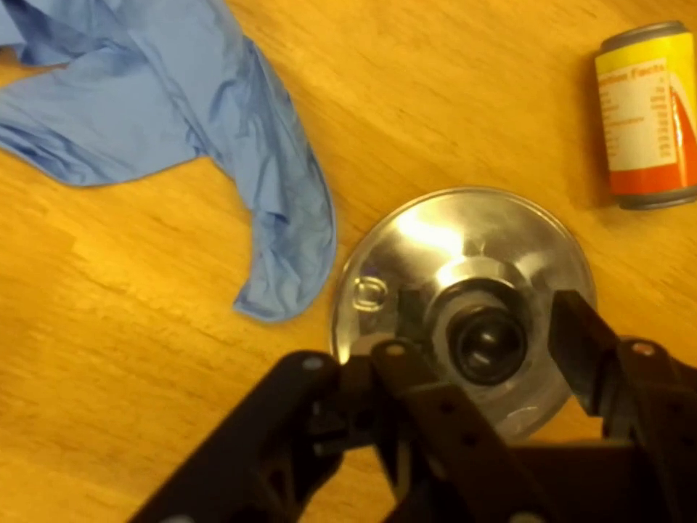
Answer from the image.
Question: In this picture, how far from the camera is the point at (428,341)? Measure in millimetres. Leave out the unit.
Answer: 162

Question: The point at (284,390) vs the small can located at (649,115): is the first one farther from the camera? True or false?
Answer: false

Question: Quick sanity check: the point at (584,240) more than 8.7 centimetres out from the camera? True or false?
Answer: true

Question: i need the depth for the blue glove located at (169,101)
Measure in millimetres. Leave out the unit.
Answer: 162

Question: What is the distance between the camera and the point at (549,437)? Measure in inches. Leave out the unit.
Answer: 7.8

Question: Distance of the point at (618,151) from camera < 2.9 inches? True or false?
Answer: false

